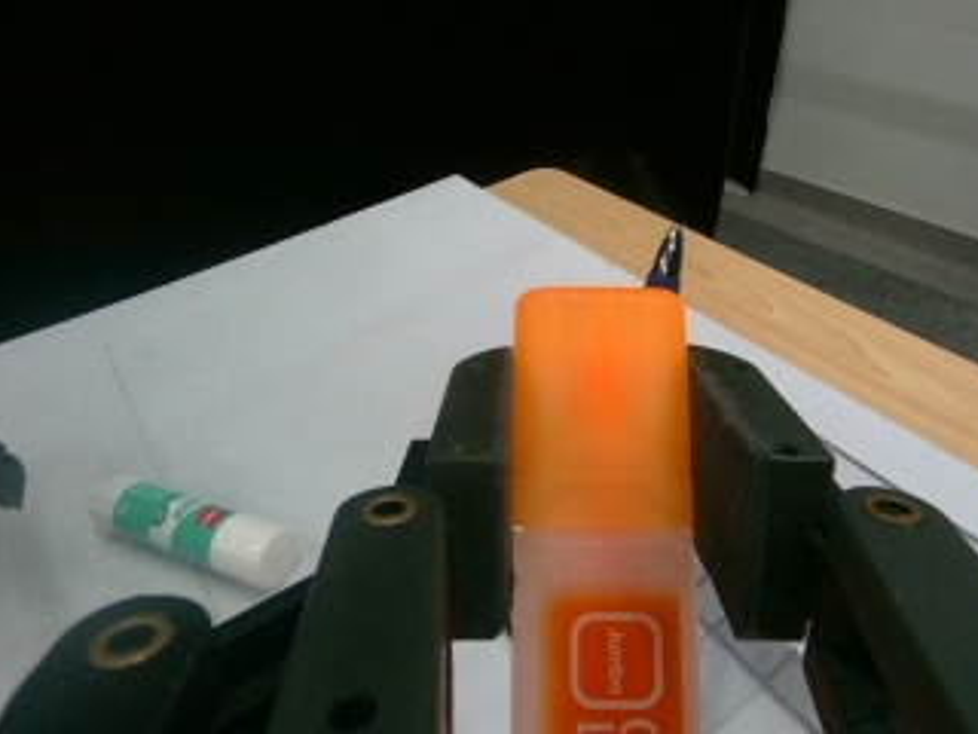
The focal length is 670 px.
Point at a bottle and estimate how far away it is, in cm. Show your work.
Pixel: (236, 542)
Opposite edges: (185, 557), (205, 503)
Apparent size = sqrt((205 - 185)**2 + (557 - 503)**2) = 58 px
Actual size ~ 2.3 cm
Depth = focal length * actual size / apparent size = 670 * 2.3 / 58 = 26.6 cm
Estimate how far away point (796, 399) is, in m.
0.343
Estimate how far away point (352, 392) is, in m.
0.372
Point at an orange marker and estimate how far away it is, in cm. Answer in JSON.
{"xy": [606, 637], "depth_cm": 7.4}
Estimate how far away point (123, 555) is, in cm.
29.8
